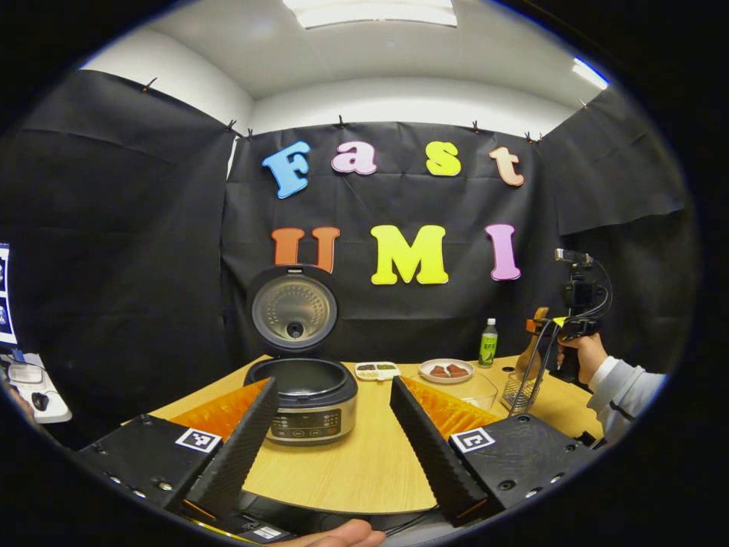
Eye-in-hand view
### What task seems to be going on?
Handling food or using the rice cooker with grippers

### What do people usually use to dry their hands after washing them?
A towel

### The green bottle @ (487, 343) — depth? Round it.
roughly 77 centimetres

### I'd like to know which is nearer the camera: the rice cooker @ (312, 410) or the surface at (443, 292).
the rice cooker @ (312, 410)

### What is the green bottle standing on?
The wooden table

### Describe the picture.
A gripper reaches toward a wooden table with an open rice cooker, dishes of food and a green bottle, in front of black cloth with colourful letters.

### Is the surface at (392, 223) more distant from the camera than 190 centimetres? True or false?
false

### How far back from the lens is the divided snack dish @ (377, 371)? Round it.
roughly 79 centimetres

